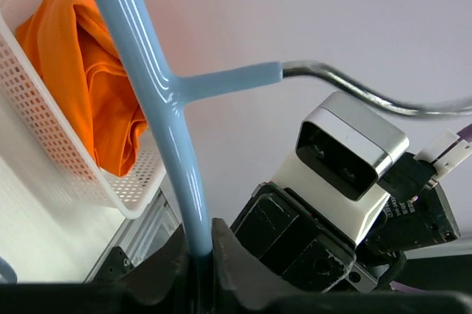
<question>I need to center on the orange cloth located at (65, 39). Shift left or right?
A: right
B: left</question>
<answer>B</answer>
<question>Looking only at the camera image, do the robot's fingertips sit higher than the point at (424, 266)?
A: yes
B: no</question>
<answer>A</answer>
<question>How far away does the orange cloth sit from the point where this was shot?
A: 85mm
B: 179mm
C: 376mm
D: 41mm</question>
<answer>C</answer>
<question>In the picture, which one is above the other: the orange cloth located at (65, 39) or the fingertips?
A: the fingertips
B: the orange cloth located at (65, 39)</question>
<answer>B</answer>
